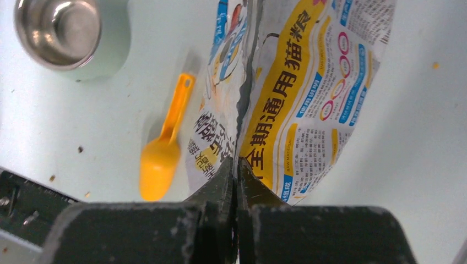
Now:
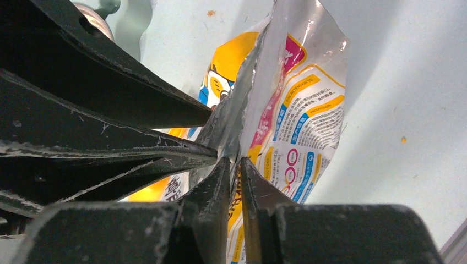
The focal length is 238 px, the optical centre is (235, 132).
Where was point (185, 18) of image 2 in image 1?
out of view
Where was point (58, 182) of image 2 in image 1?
moved
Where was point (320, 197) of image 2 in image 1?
[351, 148]
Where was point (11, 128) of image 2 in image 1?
moved
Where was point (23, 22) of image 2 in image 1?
out of view
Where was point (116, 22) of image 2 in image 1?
out of view
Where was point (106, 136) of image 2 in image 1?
moved
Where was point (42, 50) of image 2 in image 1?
out of view
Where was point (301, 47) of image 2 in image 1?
out of view
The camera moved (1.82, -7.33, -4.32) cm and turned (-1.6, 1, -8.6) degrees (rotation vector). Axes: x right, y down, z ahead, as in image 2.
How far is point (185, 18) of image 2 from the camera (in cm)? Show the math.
Match in image 1: out of view, so can't triangulate
Depth ≈ 39.5 cm
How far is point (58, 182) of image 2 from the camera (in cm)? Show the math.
Match in image 1: it moved, so can't triangulate
Depth ≈ 9.8 cm
